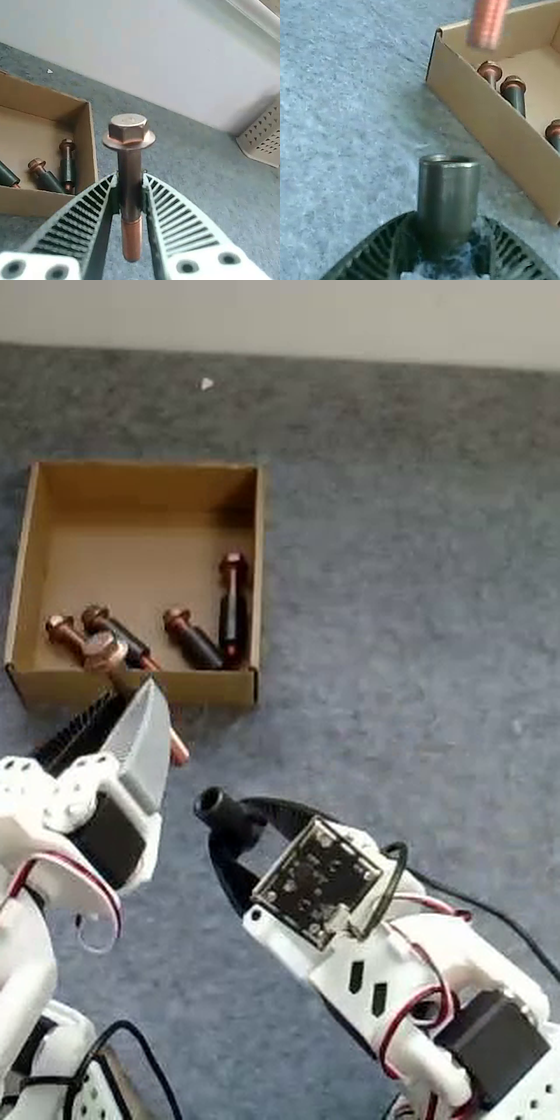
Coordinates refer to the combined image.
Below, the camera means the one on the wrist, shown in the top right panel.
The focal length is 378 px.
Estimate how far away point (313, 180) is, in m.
0.220
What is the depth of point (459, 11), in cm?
37.5
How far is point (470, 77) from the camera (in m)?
0.250
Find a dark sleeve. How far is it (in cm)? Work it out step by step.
Location: (450, 198)
Opposite edges: (443, 257), (450, 156)
Size in pixels = √((450 − 443)² + (257 − 156)²) = 101 px
True size ≈ 2.9 cm
Depth = focal length × true size / size in pixels = 378 × 2.9 / 101 = 10.9 cm
